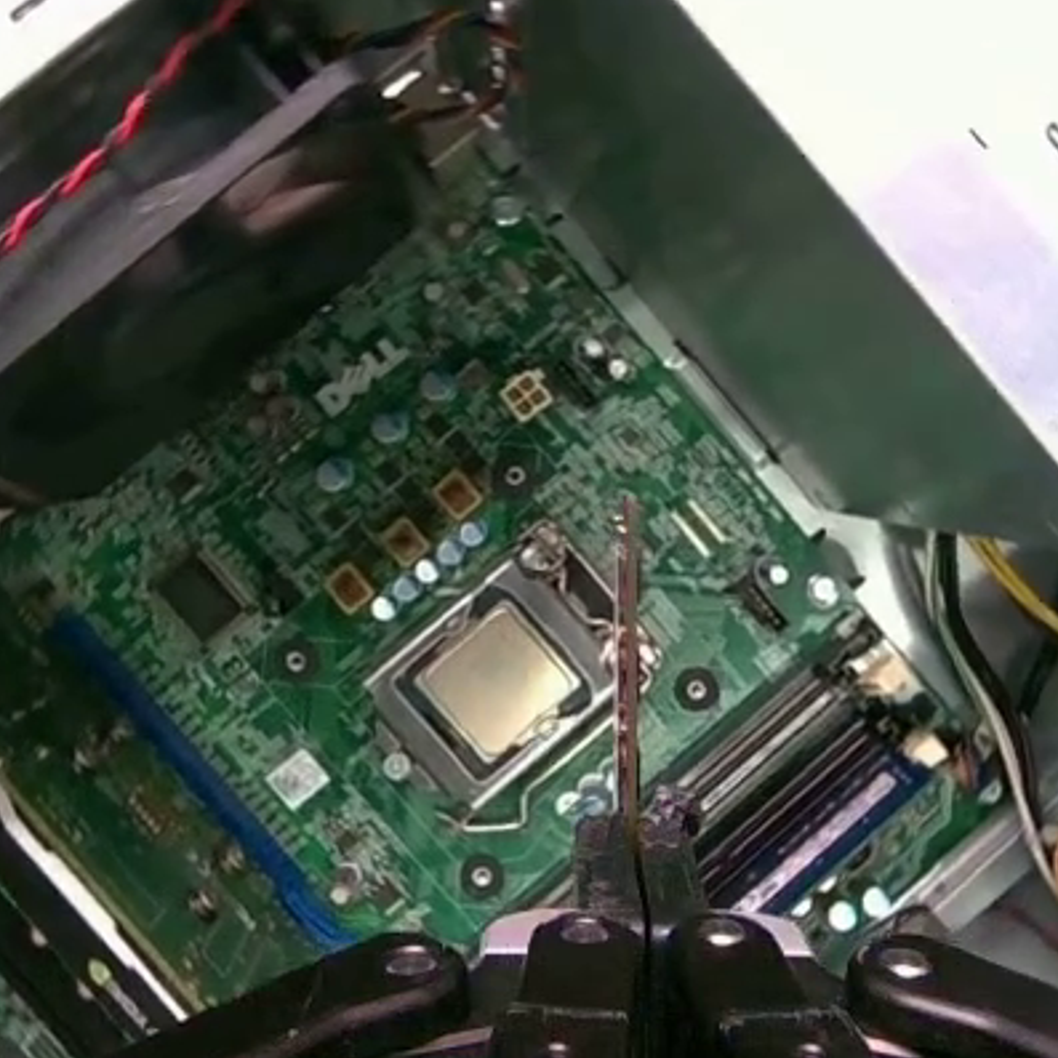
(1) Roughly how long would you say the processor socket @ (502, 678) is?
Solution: Approx. 6.5cm
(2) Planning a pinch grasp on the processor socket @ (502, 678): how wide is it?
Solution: Approx. 4.6cm
